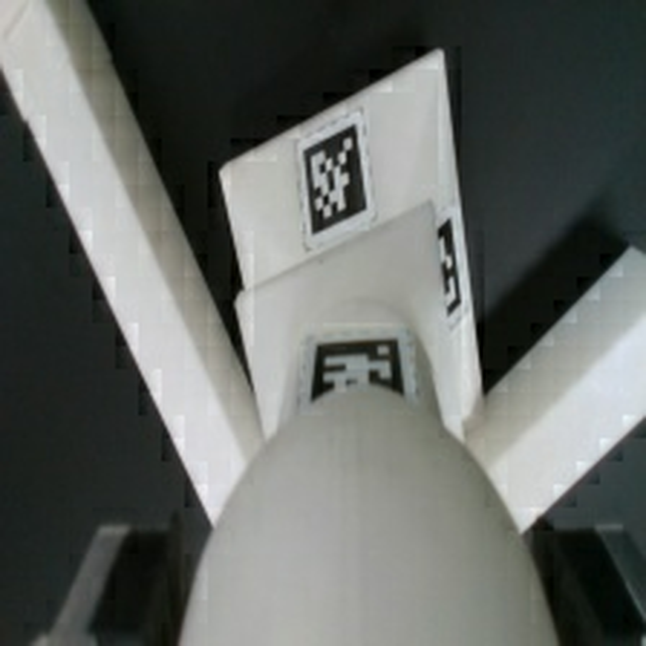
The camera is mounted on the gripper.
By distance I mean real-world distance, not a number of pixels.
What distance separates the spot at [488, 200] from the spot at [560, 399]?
5.2 cm
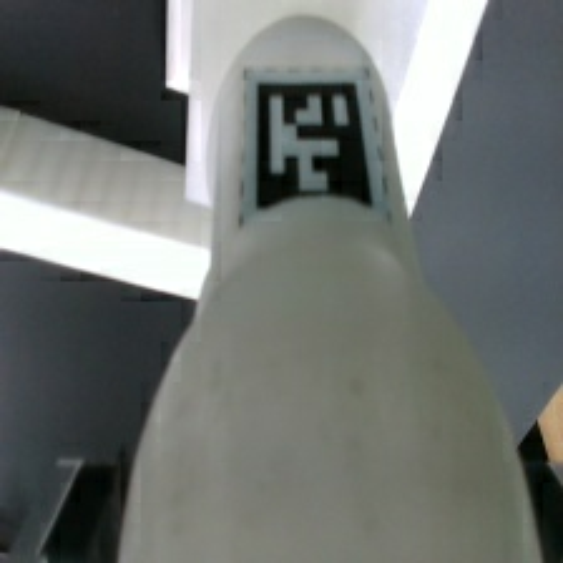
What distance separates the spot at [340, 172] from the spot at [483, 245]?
16.4 cm
